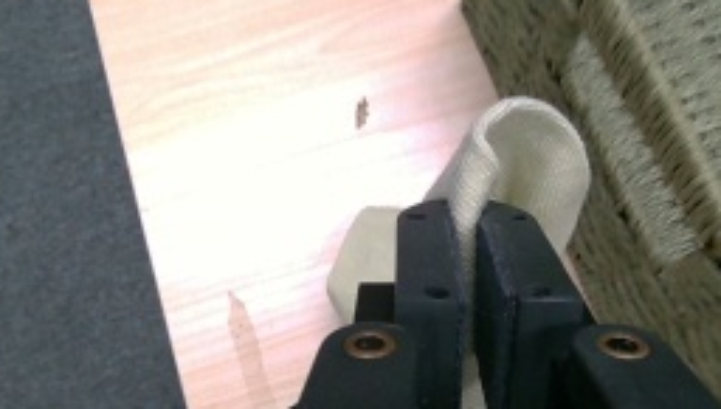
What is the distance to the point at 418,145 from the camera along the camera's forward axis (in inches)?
11.42

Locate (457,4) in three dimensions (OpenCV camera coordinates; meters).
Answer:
(0.050, -0.101, 0.314)

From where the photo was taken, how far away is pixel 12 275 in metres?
0.97

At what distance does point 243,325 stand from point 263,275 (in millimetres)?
24

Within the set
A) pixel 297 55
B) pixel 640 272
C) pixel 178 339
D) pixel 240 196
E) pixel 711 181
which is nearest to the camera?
pixel 711 181

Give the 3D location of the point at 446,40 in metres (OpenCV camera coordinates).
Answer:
(0.043, -0.081, 0.307)

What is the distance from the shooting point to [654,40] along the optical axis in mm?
289

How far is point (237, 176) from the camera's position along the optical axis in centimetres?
29.4

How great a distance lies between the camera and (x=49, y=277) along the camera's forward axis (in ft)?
3.17

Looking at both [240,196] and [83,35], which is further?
[83,35]

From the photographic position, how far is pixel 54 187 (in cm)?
101.8

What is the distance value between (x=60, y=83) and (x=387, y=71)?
937mm

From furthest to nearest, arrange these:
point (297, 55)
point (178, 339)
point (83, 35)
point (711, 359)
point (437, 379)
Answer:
point (83, 35) > point (297, 55) > point (178, 339) > point (711, 359) > point (437, 379)

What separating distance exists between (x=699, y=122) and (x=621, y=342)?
0.791 ft

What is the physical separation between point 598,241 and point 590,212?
0.45 inches

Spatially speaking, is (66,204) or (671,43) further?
(66,204)

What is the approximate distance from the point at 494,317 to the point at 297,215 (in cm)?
20.0

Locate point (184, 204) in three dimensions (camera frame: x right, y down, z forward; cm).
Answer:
(-8.0, 0.1, 29.1)

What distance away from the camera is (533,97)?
24.9 centimetres

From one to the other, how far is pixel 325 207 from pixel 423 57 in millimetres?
90

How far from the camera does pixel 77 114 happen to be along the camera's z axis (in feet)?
3.47

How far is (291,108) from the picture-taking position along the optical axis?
30.3 centimetres

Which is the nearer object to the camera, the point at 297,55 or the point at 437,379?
the point at 437,379
